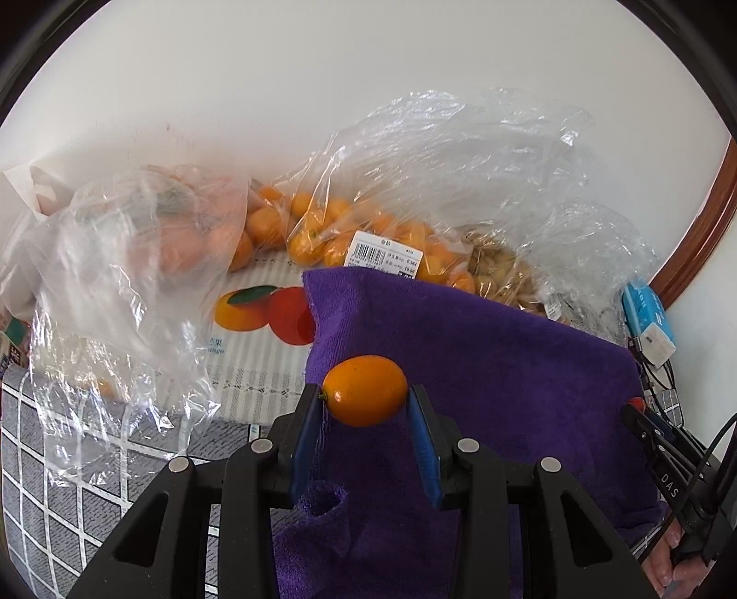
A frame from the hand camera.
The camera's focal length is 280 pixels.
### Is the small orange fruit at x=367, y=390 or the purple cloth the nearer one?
It looks like the small orange fruit is nearer.

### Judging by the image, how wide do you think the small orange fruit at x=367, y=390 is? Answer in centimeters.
Maybe 3.4 cm.

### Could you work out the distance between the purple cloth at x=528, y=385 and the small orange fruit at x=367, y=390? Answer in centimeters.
About 16.8 cm apart.

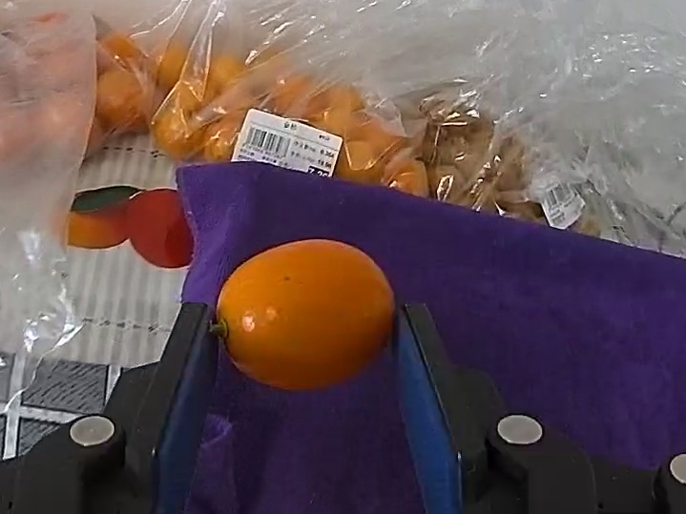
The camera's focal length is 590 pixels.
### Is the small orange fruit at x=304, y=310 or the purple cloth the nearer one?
It looks like the small orange fruit is nearer.

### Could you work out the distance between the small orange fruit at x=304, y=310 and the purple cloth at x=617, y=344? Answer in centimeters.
About 28.3 cm apart.

